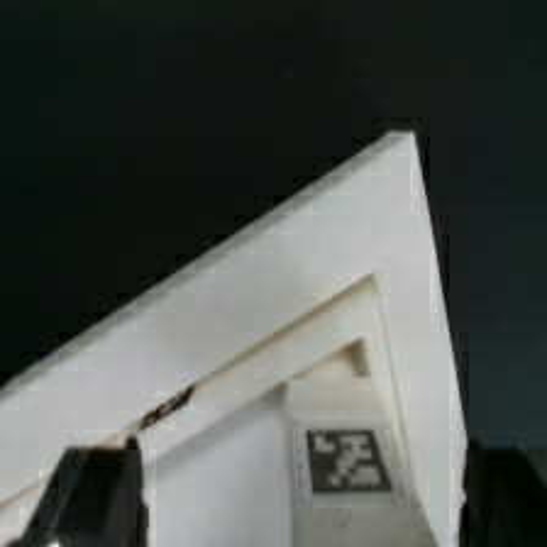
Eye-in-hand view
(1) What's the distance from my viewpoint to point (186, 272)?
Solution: ~140 mm.
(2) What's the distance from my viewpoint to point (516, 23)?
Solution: ~143 mm.
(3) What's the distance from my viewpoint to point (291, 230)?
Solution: ~125 mm.
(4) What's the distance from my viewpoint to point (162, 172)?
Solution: ~151 mm.
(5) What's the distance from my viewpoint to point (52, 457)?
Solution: ~138 mm.
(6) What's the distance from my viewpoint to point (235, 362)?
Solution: ~131 mm.
